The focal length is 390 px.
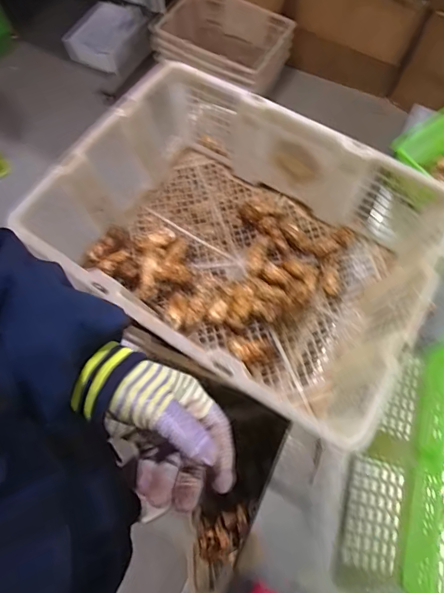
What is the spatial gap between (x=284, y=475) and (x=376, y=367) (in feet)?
0.825

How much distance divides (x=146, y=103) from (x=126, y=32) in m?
1.822

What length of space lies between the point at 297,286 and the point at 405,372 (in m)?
0.231

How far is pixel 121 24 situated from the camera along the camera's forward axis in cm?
192.7

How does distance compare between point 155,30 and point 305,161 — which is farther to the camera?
point 155,30

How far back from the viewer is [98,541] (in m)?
0.502

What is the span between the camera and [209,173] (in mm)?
698

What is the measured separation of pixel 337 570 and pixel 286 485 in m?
0.115

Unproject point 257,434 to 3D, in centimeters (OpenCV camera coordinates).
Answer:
(9.2, 33.0, 102.2)

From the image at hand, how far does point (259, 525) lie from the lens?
1.902 ft

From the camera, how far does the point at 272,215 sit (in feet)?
2.110

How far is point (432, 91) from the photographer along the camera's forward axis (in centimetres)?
157.5

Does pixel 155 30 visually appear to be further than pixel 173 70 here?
Yes

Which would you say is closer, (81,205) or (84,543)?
(84,543)

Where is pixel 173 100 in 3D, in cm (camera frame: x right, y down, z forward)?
(-7.9, -31.7, 60.2)

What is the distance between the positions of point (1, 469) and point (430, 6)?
184.9cm

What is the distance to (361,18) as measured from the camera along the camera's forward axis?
1.556m

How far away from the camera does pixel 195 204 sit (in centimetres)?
69.2

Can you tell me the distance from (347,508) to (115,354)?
434mm

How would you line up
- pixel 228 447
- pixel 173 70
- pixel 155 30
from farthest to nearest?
pixel 155 30 → pixel 173 70 → pixel 228 447

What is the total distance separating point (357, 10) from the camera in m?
1.540

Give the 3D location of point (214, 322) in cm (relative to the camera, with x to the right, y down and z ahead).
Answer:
(-0.9, 3.5, 59.0)

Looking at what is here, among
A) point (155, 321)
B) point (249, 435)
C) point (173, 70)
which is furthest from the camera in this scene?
point (249, 435)
